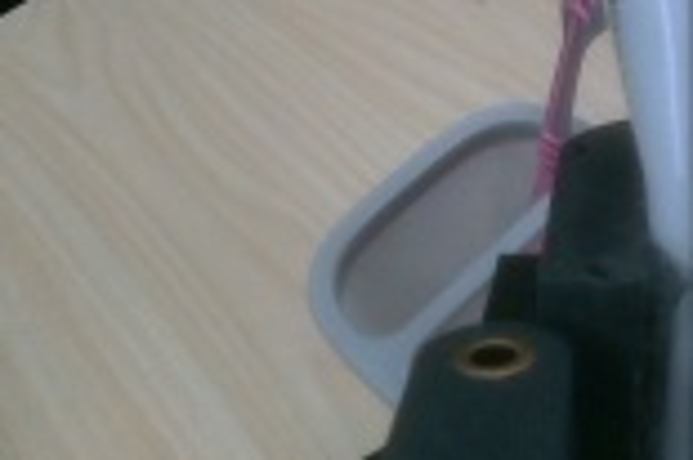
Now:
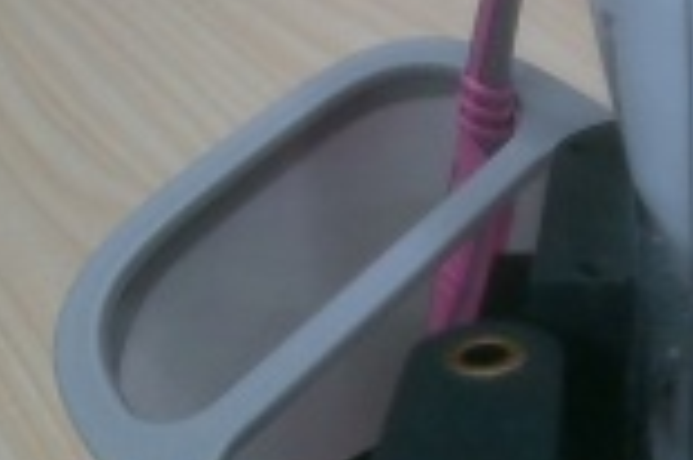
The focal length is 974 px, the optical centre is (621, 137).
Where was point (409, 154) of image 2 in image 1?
[504, 178]
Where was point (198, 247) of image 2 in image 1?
[380, 240]
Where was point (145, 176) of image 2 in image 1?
[292, 188]
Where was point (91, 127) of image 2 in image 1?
[248, 151]
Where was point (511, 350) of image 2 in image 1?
on the gripper
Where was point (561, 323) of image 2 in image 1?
on the gripper
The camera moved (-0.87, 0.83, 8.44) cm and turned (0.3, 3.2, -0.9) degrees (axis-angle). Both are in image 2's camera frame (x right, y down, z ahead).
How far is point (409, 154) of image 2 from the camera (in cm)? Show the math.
Same point in image 1: (504, 178)
Lens distortion: small
With the camera's turn undone = (504, 178) rotated by (-0.3, -3.2, 0.9) degrees = (448, 181)
Shift in x = 448 - 409 = 39 px
Pixels from centre = 448 - 621 = -173 px
Depth = (focal length × move right - pixels from centre × move ahead) / shift = (974 × (-0.87) - (-173) × 8.44) / 39 = (-847.38 - (-1460.12)) / 39 = 612.74 / 39 = 15.7 cm
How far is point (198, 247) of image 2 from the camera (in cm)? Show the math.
Same point in image 1: (380, 240)
Lens distortion: small
With the camera's turn undone = (380, 240) rotated by (-0.3, -3.2, 0.9) degrees = (320, 243)
Shift in x = 320 - 198 = 122 px
Pixels from centre = 320 - 621 = -301 px
Depth = (focal length × move right - pixels from centre × move ahead) / shift = (974 × (-0.87) - (-301) × 8.44) / 122 = (-847.38 - (-2540.44)) / 122 = 1693.06 / 122 = 13.9 cm
